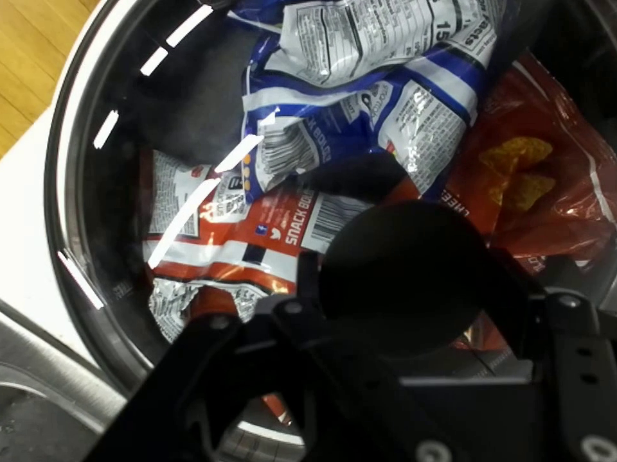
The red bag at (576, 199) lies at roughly 22.9 cm from the camera.
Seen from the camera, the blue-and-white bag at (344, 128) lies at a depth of 21.2 cm.
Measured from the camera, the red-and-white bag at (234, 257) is 23.3 cm away.
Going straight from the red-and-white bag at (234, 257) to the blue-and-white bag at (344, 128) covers 8.2 cm.
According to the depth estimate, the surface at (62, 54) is 112.6 cm from the camera.
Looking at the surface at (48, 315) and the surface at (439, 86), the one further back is the surface at (48, 315).
